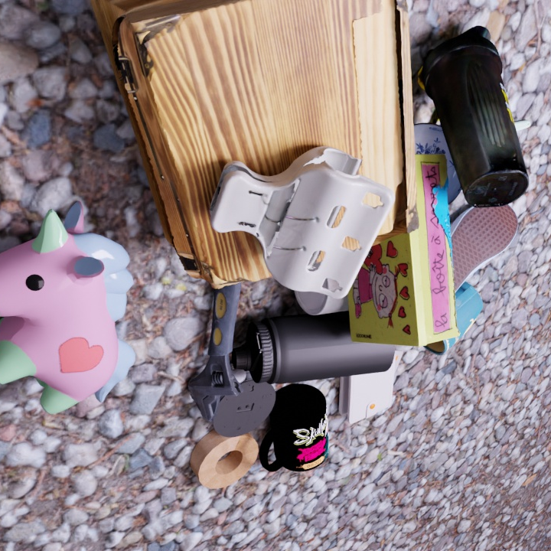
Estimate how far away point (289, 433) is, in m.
0.964
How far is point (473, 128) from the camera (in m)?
0.762
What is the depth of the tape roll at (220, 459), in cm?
99.2
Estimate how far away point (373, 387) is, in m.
1.093
